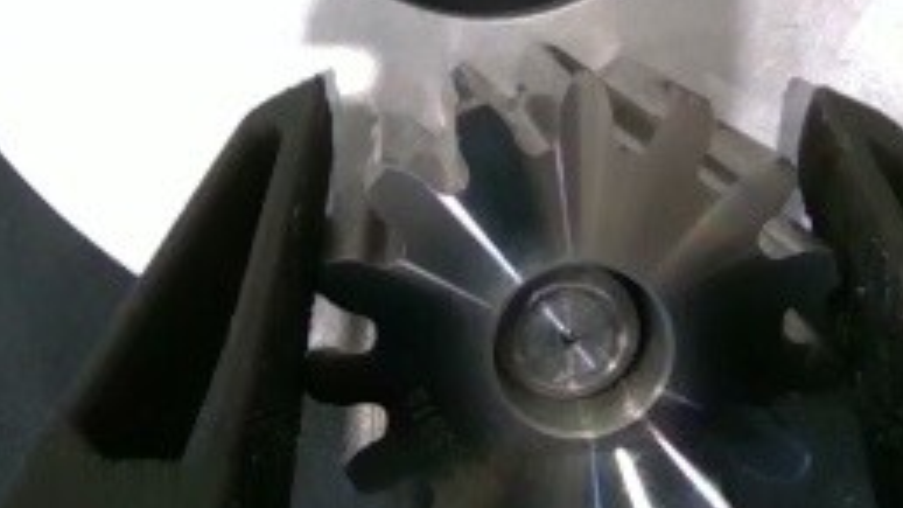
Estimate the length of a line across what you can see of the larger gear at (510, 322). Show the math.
True span ~ 4.7 cm
Edges: (322, 283), (812, 385)
Apparent span = sqrt((812 - 322)**2 + (385 - 283)**2) = 501 px
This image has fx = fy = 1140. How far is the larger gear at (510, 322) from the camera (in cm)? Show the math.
Depth = focal length * true span / apparent span = 1140 * 4.7 / 501 = 10.7 cm
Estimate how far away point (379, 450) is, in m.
0.108
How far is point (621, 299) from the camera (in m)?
0.105
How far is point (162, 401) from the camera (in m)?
0.086
